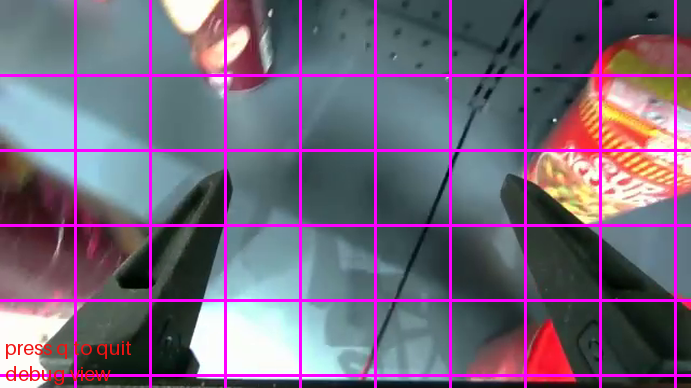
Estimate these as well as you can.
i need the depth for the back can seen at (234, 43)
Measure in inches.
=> ~10.5 in
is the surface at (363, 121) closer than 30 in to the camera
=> yes
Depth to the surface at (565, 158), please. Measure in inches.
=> ~9.2 in
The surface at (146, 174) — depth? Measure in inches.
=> ~11.4 in
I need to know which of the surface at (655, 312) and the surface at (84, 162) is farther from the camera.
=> the surface at (84, 162)
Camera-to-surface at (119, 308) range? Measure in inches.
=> ~2.7 in
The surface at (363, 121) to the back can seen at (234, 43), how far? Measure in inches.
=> ~4.8 in
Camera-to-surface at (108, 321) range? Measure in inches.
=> ~2.6 in
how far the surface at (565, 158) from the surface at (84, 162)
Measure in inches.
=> ~14.5 in
